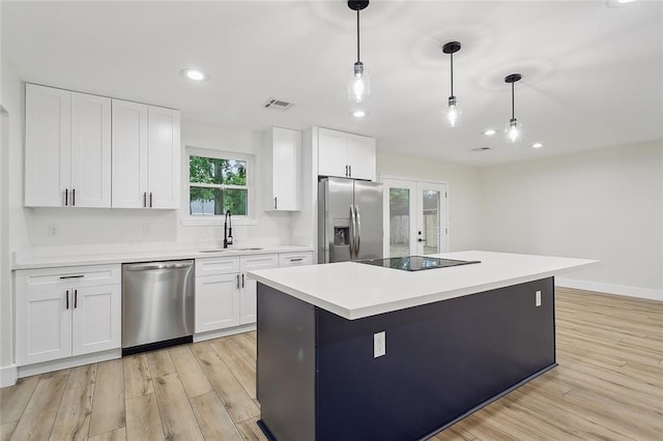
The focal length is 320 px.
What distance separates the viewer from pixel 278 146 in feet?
13.3

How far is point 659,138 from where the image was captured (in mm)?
4734

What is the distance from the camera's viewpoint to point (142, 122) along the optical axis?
3.23m

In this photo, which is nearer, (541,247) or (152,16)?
(152,16)

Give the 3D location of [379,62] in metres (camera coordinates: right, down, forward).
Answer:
(0.36, -1.19, 2.42)

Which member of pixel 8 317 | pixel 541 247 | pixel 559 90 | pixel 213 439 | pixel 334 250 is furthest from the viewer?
pixel 541 247

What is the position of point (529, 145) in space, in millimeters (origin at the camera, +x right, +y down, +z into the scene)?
(3156, -1195, 5129)

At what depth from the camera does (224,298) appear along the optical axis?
343 cm

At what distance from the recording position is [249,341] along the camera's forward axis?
3342 mm

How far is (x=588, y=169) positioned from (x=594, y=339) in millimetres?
3487

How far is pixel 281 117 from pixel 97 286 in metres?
2.44

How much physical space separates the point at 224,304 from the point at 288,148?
2.03 metres

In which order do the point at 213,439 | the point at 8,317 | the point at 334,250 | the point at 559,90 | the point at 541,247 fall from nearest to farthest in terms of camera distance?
the point at 213,439 < the point at 8,317 < the point at 559,90 < the point at 334,250 < the point at 541,247

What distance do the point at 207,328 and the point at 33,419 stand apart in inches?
57.0

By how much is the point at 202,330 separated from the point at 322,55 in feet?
9.23

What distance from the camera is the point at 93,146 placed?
118 inches

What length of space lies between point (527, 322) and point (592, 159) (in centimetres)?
454

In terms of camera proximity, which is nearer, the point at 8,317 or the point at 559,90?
the point at 8,317

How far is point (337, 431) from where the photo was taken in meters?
1.49

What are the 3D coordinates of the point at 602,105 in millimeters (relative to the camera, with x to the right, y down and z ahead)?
(2822, -1203, 3359)

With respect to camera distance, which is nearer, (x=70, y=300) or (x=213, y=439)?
(x=213, y=439)

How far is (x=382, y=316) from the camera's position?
1654mm

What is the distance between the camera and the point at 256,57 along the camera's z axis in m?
2.37
